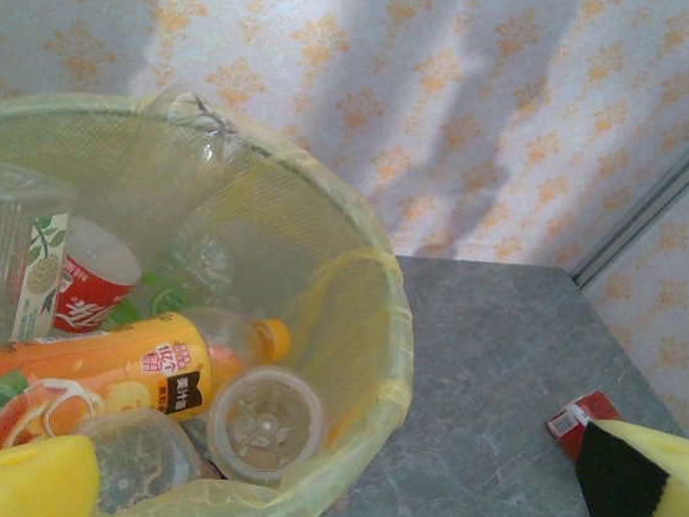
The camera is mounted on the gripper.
So how far away from us is the orange-labelled bottle seen at (99, 384) in this picture?
(A) 223 millimetres
(B) 489 millimetres
Answer: A
Where along the depth axis is point (299, 487), counting from the camera?
(A) 170 millimetres
(B) 112 millimetres
Answer: A
Tell me the distance from the camera to point (500, 188).
(A) 2800 millimetres
(B) 366 millimetres
(C) 721 millimetres
(D) 1421 millimetres
Answer: C
From this vantage point, how far off is point (81, 330)?
(A) 763 millimetres
(B) 296 millimetres
(C) 475 millimetres
Answer: B
If I'm looking through this camera, how far away is point (561, 287)?
(A) 871 millimetres
(B) 542 millimetres
Answer: A
